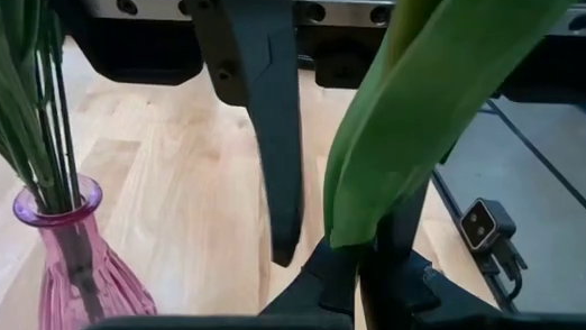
Query: Depth to the spot at 56,143, please.
Result: Its depth is about 0.162 meters.
Query: What distance is the spot at 576,221 from the camera at?
Result: It's 1.972 meters away.
Query: Which is nearer in depth, the spot at 470,225 or the spot at 530,122?
Result: The spot at 470,225 is the nearer one.
Query: Is the spot at 10,259 at a shallower depth than the spot at 280,53? Reply YES or NO.
Result: NO
Query: What's the spatial distance between the spot at 487,234 and the spot at 470,225?
Result: They're about 0.027 meters apart.
Query: So how far away from us is the spot at 487,234 in this picture?
Result: 0.367 meters, roughly.
Query: Let me check the distance from the spot at 56,143 to the spot at 280,53.
Result: ~0.123 meters
